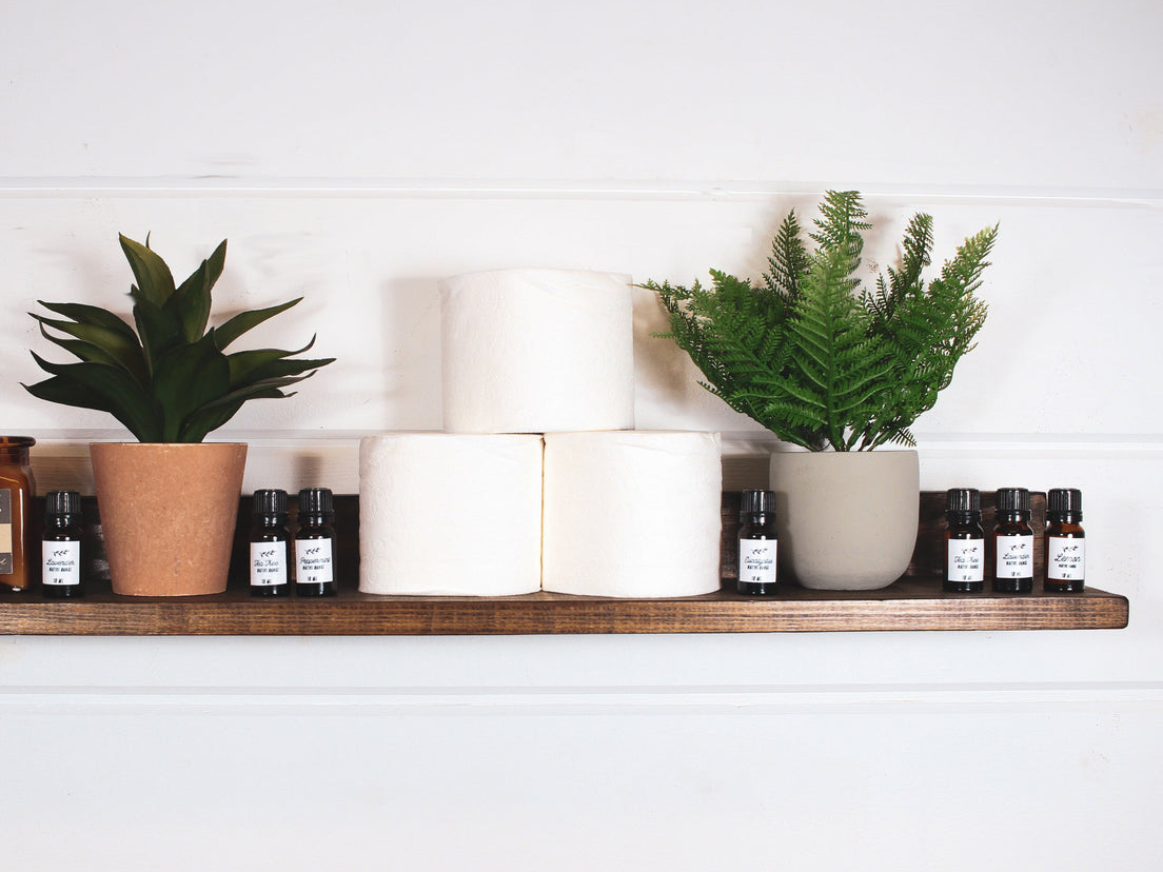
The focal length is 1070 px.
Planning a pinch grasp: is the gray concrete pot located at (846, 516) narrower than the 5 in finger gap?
yes

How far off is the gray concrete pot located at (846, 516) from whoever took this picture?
26.6 in

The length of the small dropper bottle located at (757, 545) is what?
2.7 in

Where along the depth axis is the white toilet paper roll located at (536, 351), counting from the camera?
25.6 in

